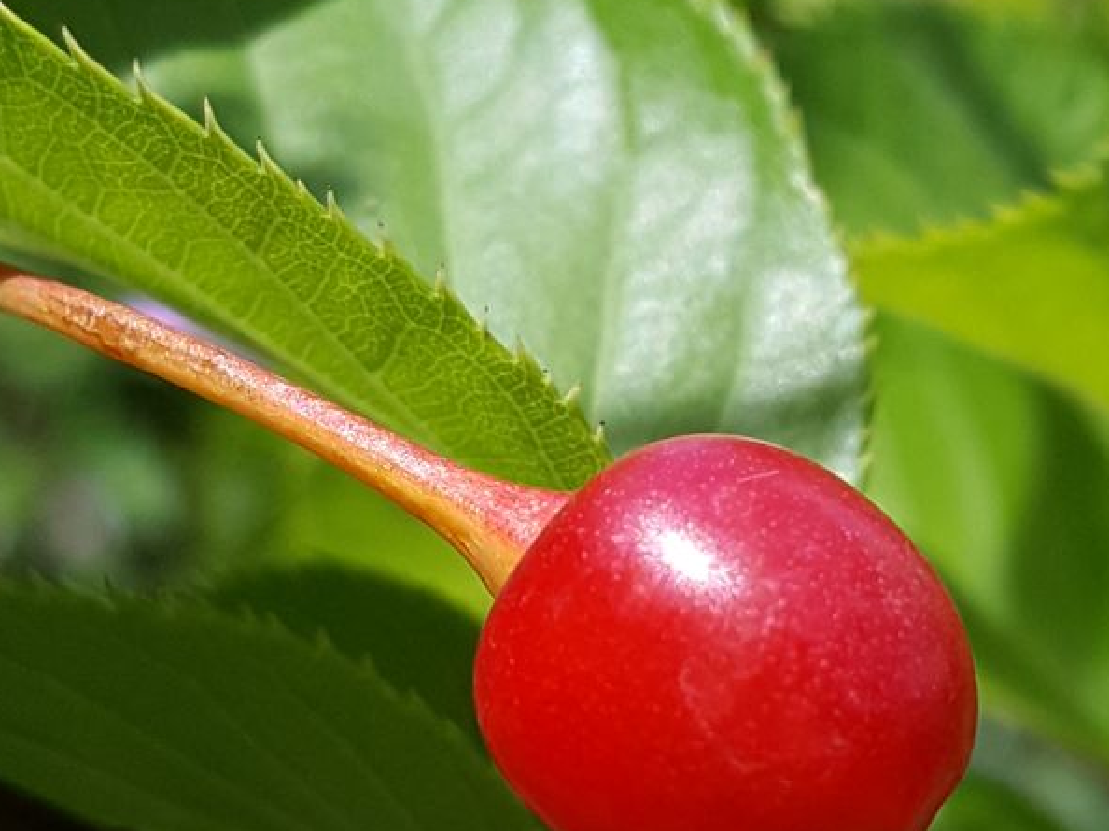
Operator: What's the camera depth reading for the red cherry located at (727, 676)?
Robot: about 8.5 cm
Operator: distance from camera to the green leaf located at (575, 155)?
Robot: about 11.5 cm
